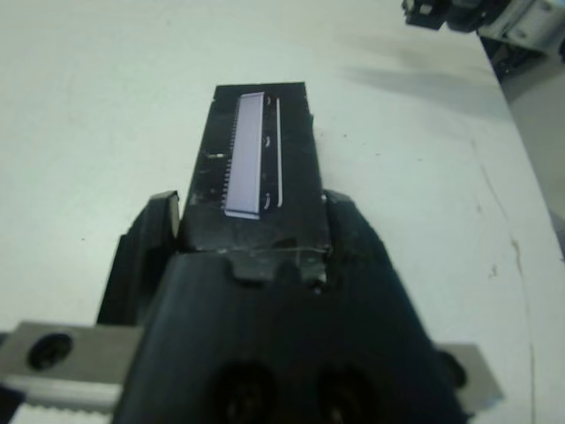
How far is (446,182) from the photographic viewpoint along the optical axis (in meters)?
0.24

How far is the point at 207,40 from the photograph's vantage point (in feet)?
0.96

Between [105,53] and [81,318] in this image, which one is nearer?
[81,318]

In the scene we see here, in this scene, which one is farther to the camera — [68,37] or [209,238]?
[68,37]

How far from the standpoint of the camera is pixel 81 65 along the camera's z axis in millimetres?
248

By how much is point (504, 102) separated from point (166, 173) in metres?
0.42

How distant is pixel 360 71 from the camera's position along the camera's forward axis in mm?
305

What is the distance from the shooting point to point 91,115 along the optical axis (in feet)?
0.72

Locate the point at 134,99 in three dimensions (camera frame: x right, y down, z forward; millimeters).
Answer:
(-122, -103, 234)

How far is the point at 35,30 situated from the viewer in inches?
10.58

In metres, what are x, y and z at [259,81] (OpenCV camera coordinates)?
(-0.011, -0.137, 0.270)

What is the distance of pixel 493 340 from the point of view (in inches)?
6.91

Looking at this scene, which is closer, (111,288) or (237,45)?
(111,288)

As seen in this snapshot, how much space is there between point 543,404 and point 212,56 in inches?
15.87

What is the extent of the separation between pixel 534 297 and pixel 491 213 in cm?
7.4

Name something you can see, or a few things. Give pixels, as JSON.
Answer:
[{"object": "lid", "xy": [259, 159]}]

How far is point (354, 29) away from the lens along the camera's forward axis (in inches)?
13.87

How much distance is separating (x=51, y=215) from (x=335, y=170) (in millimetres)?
215
